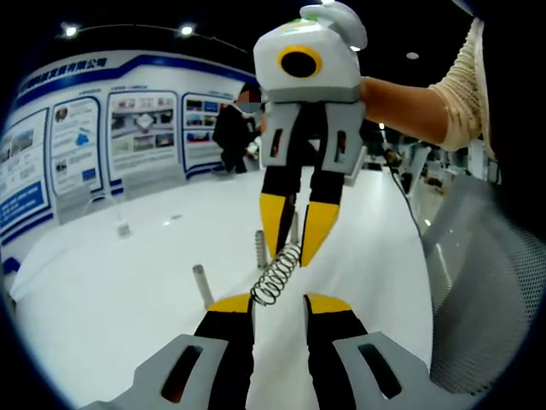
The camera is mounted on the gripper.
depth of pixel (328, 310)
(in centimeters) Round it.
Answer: Around 8 cm
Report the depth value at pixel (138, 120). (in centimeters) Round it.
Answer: Around 141 cm
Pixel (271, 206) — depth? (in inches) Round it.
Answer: Around 5 in
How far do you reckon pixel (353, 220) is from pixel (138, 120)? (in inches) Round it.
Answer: Around 89 in
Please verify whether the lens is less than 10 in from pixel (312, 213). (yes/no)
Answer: Yes
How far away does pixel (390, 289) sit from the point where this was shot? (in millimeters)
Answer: Around 185 mm
